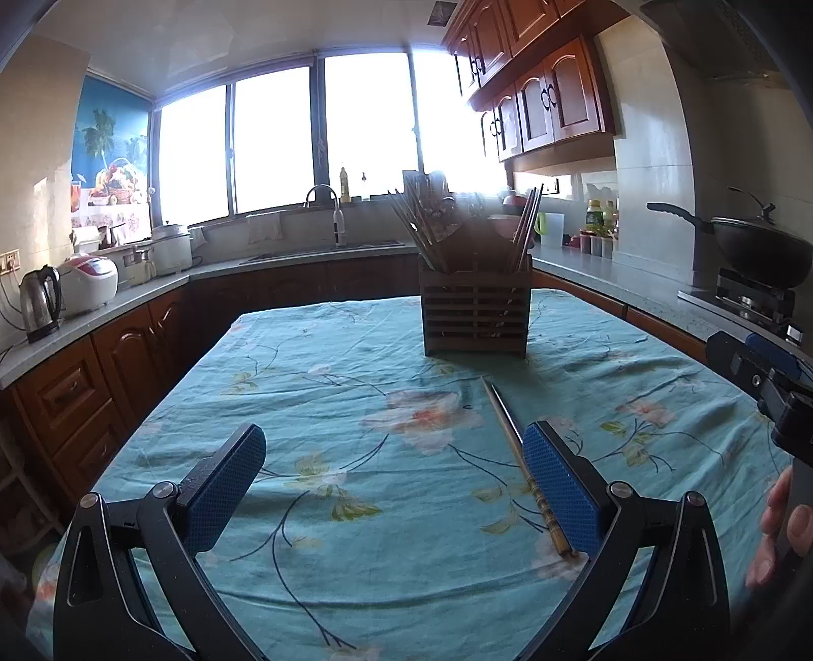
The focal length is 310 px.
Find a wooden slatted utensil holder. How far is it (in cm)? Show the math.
Pixel: (472, 310)
Endpoints: (421, 310), (529, 306)
Size in pixels = √((529 − 421)² + (310 − 306)²) = 108 px
Actual size ≈ 14.0 cm
Distance = focal length × actual size / size in pixels = 310 × 14.0 / 108 = 40.2 cm
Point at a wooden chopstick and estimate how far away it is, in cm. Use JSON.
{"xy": [512, 434], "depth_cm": 24.7}
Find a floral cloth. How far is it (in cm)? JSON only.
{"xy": [387, 531], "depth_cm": 17.4}
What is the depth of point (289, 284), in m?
1.348
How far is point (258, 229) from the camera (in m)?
1.734
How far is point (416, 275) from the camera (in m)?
1.386
